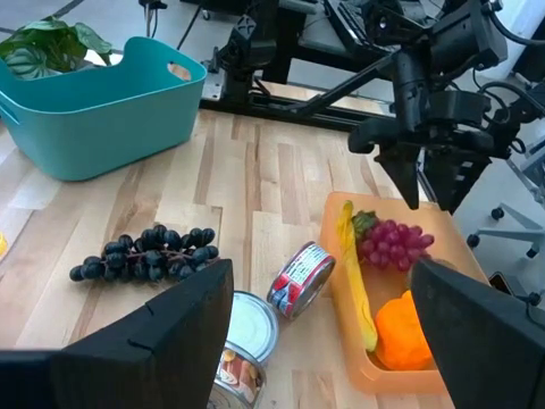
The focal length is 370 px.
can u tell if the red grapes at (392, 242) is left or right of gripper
right

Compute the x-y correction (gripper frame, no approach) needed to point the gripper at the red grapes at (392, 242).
right by 0.121 m / down by 0.152 m

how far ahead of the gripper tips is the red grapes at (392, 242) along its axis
0.343 m

